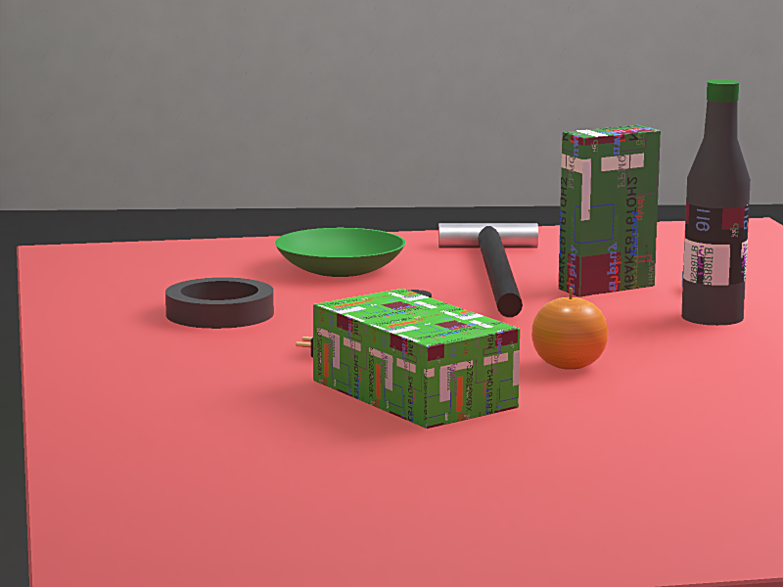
The distance between the lens and the spot at (730,307) is 6.4 feet.
The distance of the spot at (294,187) from the spot at (730,307) is about 11.6 feet.
Between the spot at (555,132) and the hammer at (493,254), the distance is 11.0 feet.
For the spot at (443,515) versus the bottle at (716,216), the deeper object is the bottle at (716,216).
